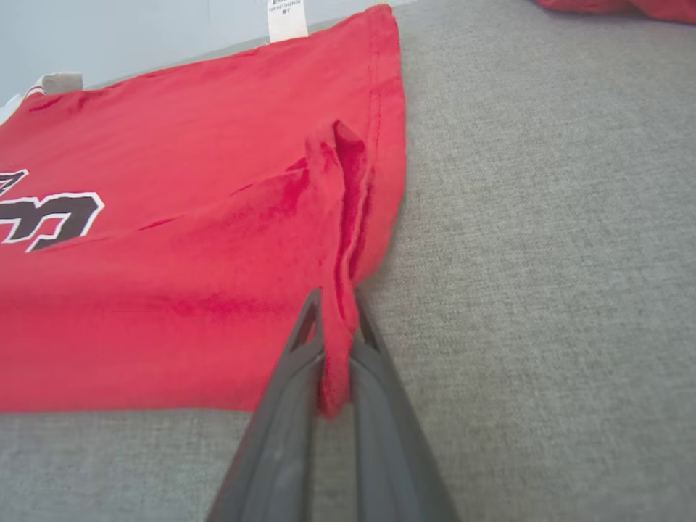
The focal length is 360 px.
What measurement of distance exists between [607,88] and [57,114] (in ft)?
1.144

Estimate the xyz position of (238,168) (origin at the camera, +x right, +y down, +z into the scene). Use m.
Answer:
(-0.053, -0.045, 0.176)

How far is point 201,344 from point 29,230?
0.123 meters

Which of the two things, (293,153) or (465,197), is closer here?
(465,197)

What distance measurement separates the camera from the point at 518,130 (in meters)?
0.159

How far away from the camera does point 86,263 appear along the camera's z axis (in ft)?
0.463

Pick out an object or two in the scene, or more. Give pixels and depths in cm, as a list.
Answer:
- hem [388, 174]: 14.8 cm

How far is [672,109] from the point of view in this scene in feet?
0.504

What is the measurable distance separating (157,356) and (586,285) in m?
0.143

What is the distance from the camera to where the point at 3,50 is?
18.82 inches

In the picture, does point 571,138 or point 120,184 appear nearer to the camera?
point 571,138

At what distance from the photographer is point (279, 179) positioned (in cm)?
14.4

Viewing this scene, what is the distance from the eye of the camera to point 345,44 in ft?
0.755

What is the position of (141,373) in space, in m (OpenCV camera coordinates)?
(-0.070, 0.038, 0.117)

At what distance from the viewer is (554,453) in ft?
0.280

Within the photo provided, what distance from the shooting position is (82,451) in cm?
10.4

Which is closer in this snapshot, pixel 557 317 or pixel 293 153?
pixel 557 317

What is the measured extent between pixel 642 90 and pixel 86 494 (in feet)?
0.879
